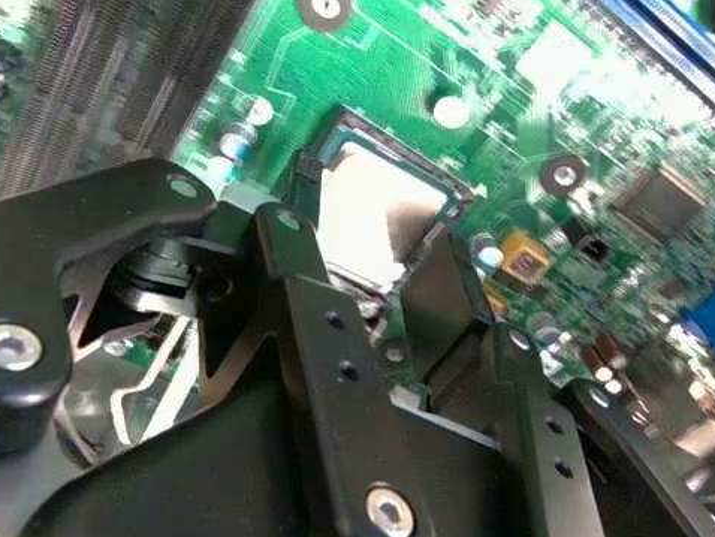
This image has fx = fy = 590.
I'd like to know which is nearer the camera: the spot at pixel (238, 289) or the spot at pixel (557, 482).
=> the spot at pixel (557, 482)
What depth would a depth sensor at the camera report for the spot at pixel (337, 439)? No need to be exact.
=> 3 inches
Which is more close to camera, the spot at pixel (458, 17) or the spot at pixel (410, 489)?
=> the spot at pixel (410, 489)
